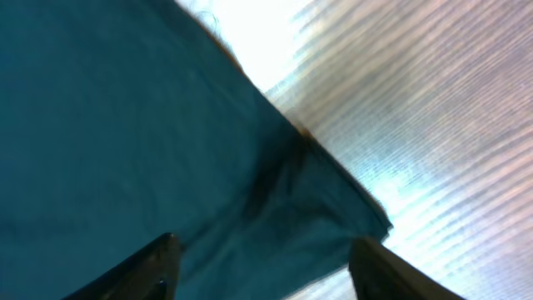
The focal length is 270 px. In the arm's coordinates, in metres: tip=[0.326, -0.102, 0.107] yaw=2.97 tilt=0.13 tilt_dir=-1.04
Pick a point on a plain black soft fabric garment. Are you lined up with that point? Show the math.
Plain black soft fabric garment: at (151, 149)
Where the gripper would land: (277, 146)
Offset right in the image ≈ -0.101 m
Offset up in the image ≈ -0.007 m
Image right, in the arm's axes = (cos(yaw), sin(yaw)) = (cos(2.97), sin(2.97)) = (-0.985, 0.171)
Image up, in the arm's axes = (-sin(yaw), cos(yaw)) = (-0.171, -0.985)
Move = offset right × image right + offset up × image up = -0.101 × (-0.985, 0.171) + (-0.007) × (-0.171, -0.985) = (0.101, -0.010) m
Target = tip + move = (0.326, -0.102) + (0.101, -0.010) = (0.427, -0.112) m
Distance to move = √(0.101² + (-0.010)²) = 0.101 m
Lined up (within 0.02 m)? 0.101 ≥ 0.02, so no
